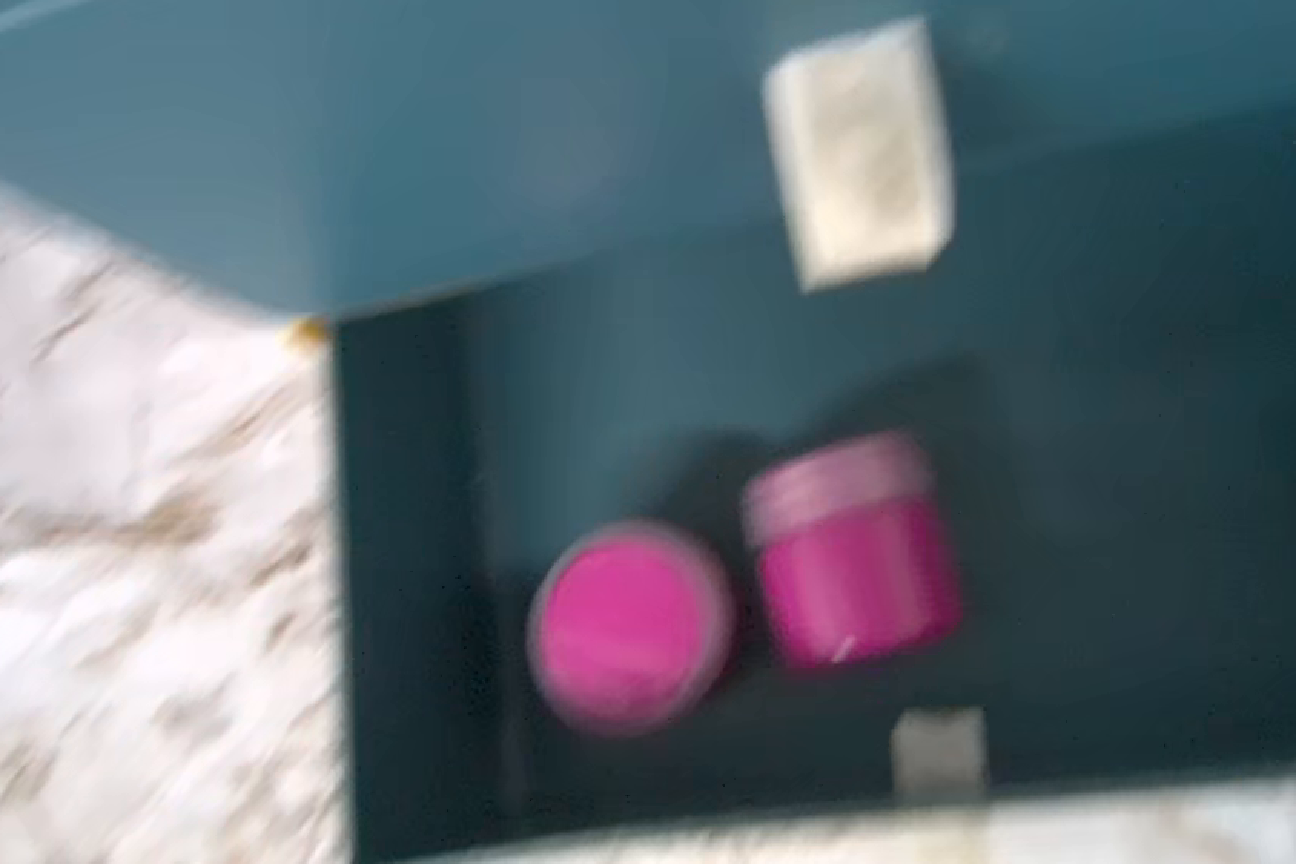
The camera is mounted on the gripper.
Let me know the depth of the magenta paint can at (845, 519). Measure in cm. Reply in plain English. I'd say 18.1 cm.
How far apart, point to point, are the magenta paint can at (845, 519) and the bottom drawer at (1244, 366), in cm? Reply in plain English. Just about 8.7 cm.
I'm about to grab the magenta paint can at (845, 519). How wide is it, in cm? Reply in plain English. It measures about 3.4 cm.
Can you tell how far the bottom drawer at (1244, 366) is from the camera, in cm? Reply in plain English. 20.1 cm.
